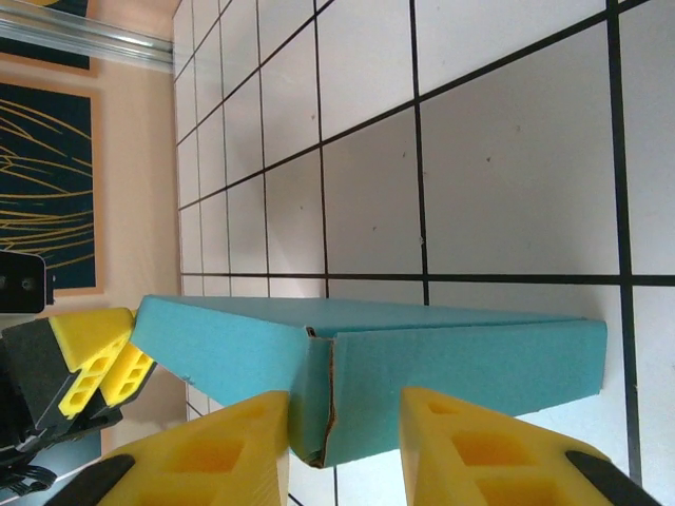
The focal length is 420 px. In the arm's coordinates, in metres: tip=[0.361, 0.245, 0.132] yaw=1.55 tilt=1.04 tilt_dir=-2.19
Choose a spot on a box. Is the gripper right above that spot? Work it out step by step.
Box: pixel (455, 368)
Going straight down, the gripper lands at: (348, 410)
Error right in the picture ≈ 0.001 m
Error up in the picture ≈ 0.005 m
Picture right, in the arm's axes = (cos(yaw), sin(yaw)) = (cos(1.55), sin(1.55)) = (0.021, 1.000)
Picture up, in the arm's axes = (-sin(yaw), cos(yaw)) = (-1.000, 0.021)
Move = error right × picture right + error up × picture up = 0.001 × (0.021, 1.000) + 0.005 × (-1.000, 0.021) = (-0.005, 0.001) m
Goal = tip + move = (0.361, 0.245) + (-0.005, 0.001) = (0.356, 0.246) m
Length of the move = √((-0.005)² + 0.001²) = 0.005 m
Lined up (within 0.02 m)? 0.005 < 0.02, so yes
